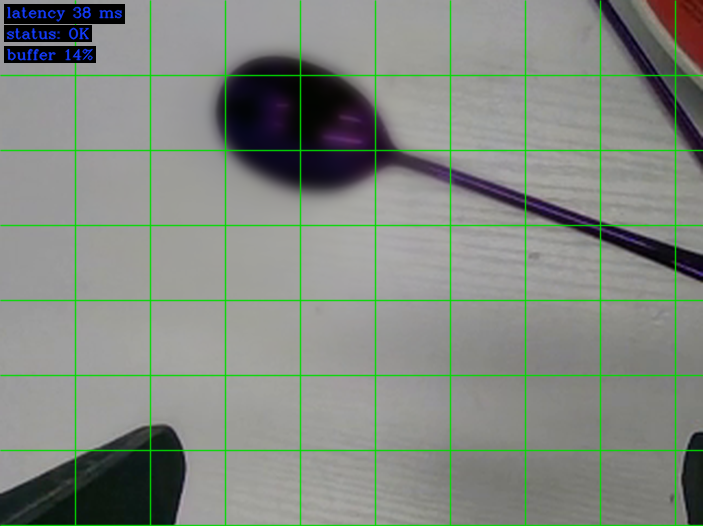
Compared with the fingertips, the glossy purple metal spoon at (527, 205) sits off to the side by 2.6 cm to the right.
